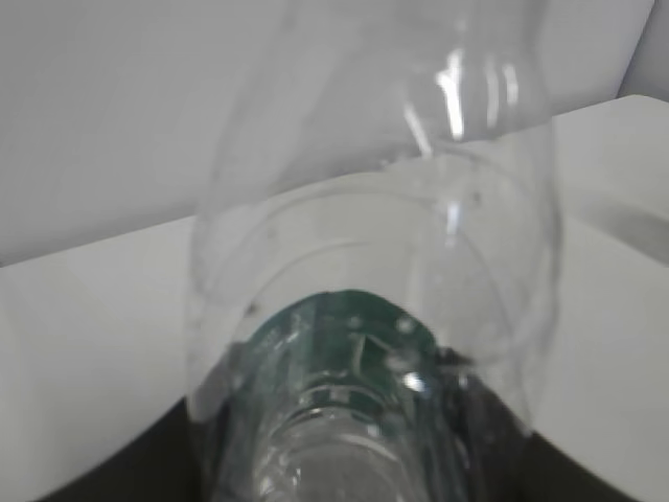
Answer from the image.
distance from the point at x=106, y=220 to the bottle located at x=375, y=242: 14.5 cm.
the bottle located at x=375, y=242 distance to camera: 29.7 cm.
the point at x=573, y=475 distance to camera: 7.3 cm.
